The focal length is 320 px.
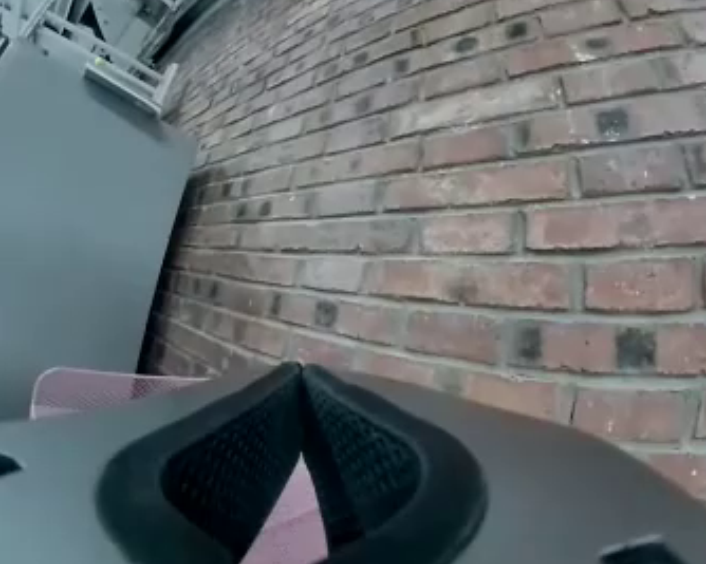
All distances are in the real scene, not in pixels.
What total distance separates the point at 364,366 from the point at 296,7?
3.092 feet

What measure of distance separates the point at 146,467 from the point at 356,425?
5.2cm

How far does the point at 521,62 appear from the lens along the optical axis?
345 mm

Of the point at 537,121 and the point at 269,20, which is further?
the point at 269,20

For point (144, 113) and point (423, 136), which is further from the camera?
point (144, 113)

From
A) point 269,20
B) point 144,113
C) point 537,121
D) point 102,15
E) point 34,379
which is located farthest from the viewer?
point 102,15

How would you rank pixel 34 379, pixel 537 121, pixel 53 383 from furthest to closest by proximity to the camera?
pixel 34 379 → pixel 537 121 → pixel 53 383

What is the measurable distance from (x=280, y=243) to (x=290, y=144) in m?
0.206

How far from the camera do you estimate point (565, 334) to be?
0.299 metres

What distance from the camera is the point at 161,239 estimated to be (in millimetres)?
629

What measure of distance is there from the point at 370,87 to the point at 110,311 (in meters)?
0.677

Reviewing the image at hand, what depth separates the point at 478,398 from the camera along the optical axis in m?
0.337

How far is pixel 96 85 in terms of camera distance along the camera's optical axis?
43.1 cm

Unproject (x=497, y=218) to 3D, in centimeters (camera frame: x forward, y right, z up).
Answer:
(35.0, 16.6, 6.6)

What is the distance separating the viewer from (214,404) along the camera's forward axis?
8.2 cm

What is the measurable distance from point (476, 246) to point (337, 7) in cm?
66.5

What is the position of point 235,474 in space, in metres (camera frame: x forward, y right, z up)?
(0.079, -0.029, -0.053)

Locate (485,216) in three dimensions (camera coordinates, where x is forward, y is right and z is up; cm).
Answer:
(35.8, 15.4, 7.1)

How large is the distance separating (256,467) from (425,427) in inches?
1.94

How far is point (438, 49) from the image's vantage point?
418mm

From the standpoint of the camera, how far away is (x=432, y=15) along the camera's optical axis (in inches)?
16.91

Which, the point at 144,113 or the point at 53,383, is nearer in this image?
the point at 53,383

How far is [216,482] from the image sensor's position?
2.85 inches
